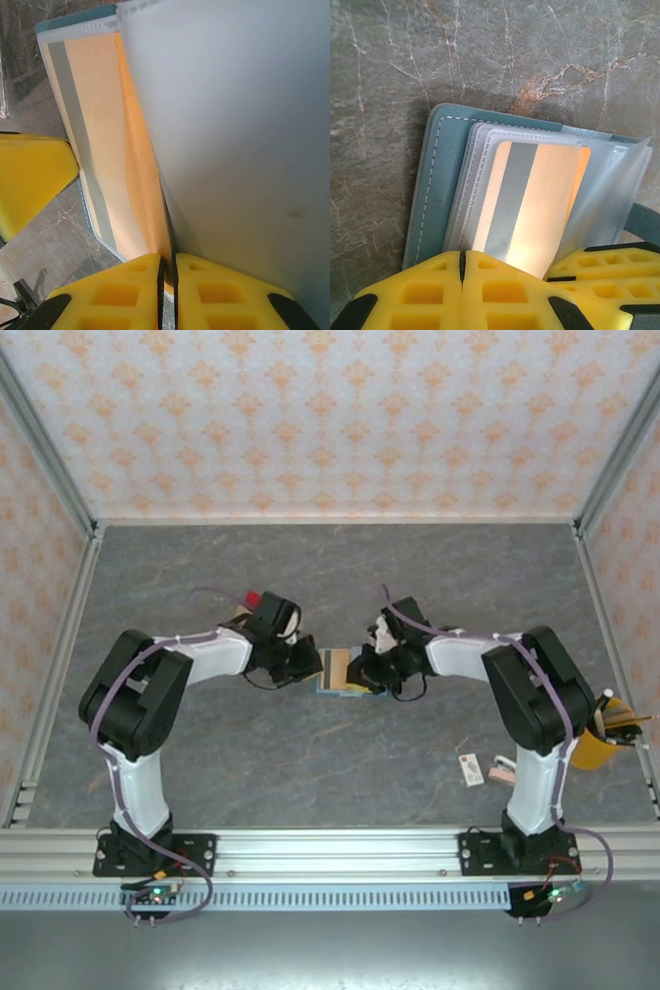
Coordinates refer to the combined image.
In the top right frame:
what in-plane offset gets the end effector aligned with the tan card @ (530,199) in the wrist cam view
Give it in mm. Digits only. Count right and up as positive.
Answer: 26, 15
After going 30 mm forward, am I still short of the tan card @ (530,199)? (yes/no)
Answer: no
